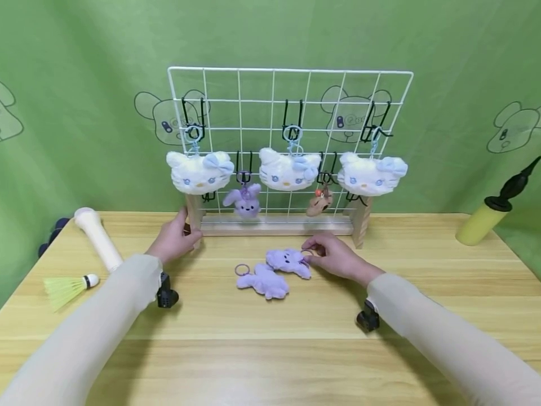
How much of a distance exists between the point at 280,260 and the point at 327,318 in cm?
13.6

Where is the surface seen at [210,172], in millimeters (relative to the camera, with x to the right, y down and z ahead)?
(-100, -56, 451)

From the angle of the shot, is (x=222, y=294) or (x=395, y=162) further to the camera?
(x=222, y=294)

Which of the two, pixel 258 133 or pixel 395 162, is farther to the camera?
pixel 258 133

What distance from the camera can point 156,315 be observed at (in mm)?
464

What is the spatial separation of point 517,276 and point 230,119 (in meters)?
0.661

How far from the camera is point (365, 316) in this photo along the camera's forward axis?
1.438ft

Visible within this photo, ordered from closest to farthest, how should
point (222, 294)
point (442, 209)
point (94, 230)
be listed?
point (222, 294) → point (94, 230) → point (442, 209)

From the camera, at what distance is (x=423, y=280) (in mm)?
550

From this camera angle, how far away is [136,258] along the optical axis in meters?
0.400

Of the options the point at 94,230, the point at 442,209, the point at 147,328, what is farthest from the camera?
the point at 442,209

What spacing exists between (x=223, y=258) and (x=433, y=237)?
0.483 meters

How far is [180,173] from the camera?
44.6 centimetres

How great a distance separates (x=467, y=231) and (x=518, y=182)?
0.506 ft

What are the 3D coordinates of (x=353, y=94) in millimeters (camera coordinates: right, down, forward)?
(142, -208, 470)

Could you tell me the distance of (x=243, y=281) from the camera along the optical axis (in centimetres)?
50.9

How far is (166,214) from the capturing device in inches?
24.47

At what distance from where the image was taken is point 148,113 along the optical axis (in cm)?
45.8

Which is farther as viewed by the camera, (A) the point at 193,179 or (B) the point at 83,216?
(B) the point at 83,216

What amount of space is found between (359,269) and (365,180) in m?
0.166

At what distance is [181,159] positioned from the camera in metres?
0.440

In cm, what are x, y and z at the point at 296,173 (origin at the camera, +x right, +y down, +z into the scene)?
(4.3, -5.6, 46.2)

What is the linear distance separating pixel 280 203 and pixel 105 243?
389 millimetres
